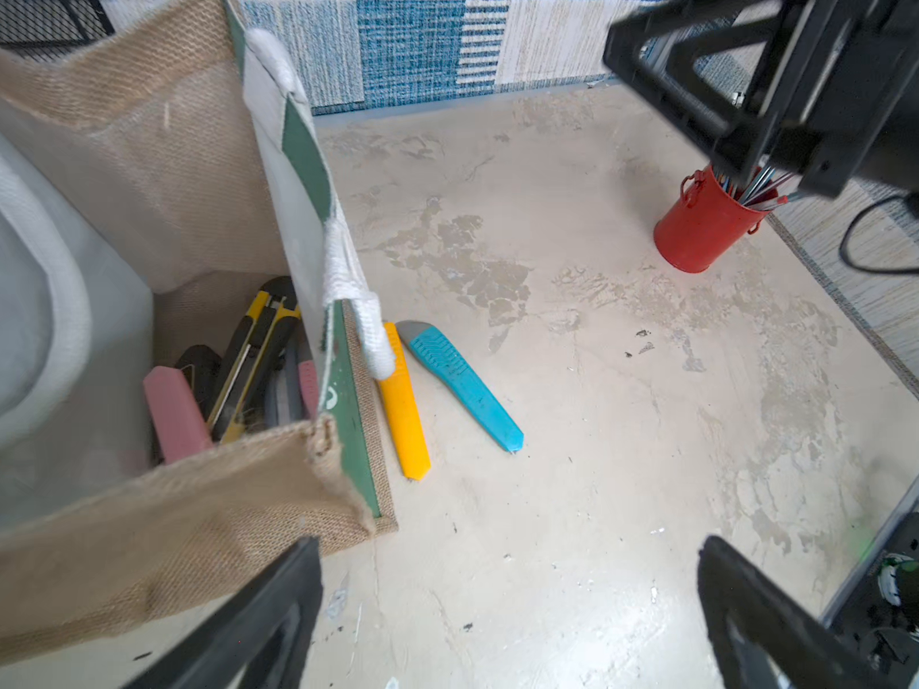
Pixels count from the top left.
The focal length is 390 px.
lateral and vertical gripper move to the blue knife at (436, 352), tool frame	7.3 centimeters left and 9.5 centimeters down
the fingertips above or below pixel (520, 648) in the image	above
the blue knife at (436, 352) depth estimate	37.3 centimeters
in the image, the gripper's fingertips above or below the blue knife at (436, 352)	below
